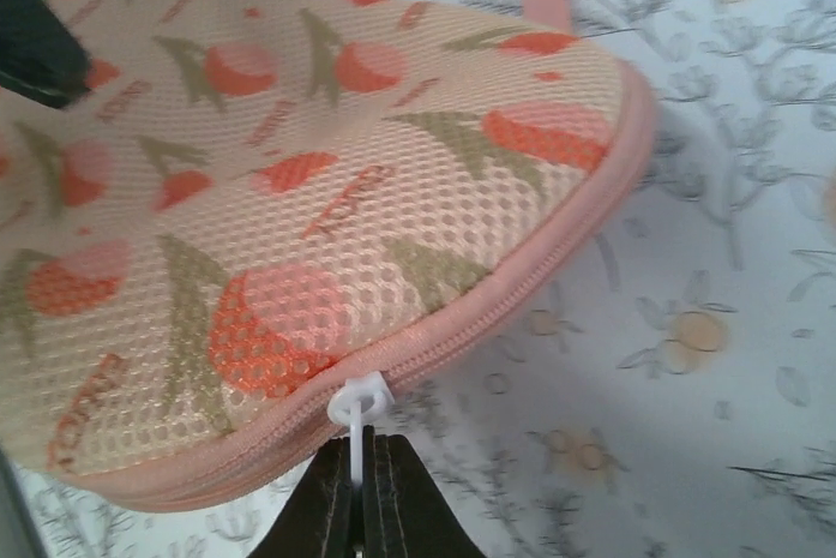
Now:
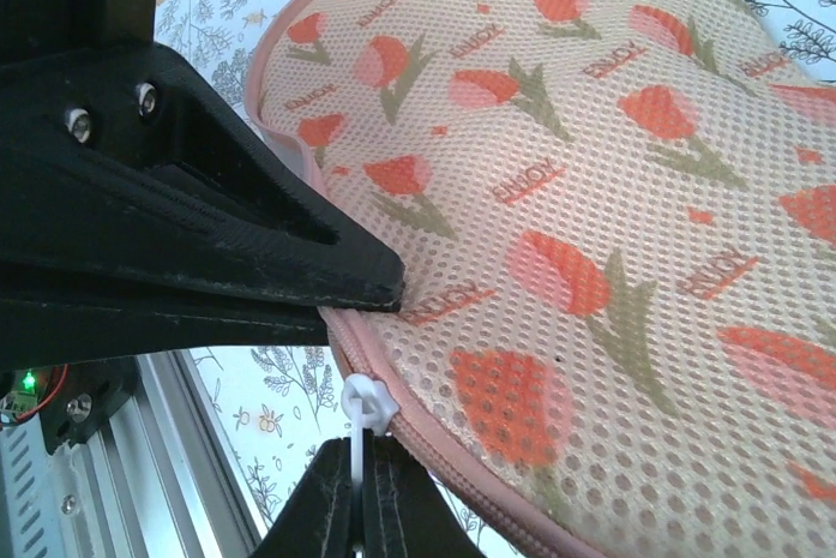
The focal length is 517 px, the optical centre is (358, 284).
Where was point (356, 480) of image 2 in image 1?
on the gripper
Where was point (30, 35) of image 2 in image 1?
out of view
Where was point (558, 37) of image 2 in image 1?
out of view
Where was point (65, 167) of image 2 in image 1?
out of view
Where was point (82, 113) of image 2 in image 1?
out of view
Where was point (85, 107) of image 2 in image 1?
out of view
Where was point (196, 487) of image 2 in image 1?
out of view
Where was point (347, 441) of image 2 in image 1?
on the gripper
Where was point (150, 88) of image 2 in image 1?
out of view
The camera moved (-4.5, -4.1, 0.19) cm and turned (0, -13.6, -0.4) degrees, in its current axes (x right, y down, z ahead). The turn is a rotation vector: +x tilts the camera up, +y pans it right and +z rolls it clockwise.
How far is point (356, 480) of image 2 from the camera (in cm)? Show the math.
Same point in image 1: it moves with the camera, so can't triangulate
Estimated depth ≈ 7.6 cm
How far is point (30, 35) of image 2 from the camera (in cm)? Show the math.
Same point in image 1: out of view, so can't triangulate
Estimated depth ≈ 9.1 cm
